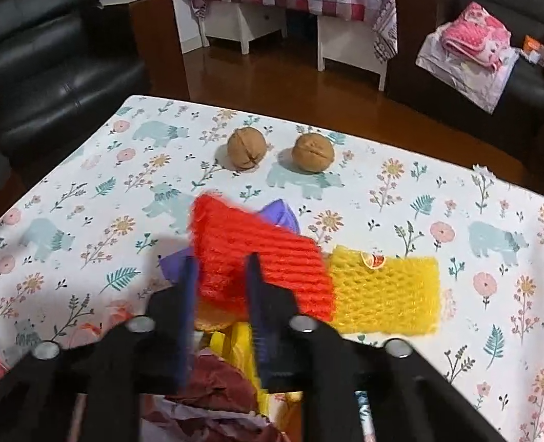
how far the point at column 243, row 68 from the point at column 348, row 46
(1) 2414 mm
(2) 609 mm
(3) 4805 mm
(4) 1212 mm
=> 2
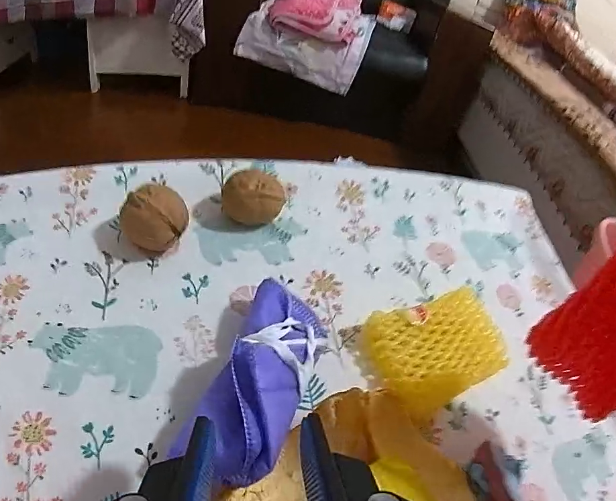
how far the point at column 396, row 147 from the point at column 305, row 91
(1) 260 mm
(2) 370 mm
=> 2
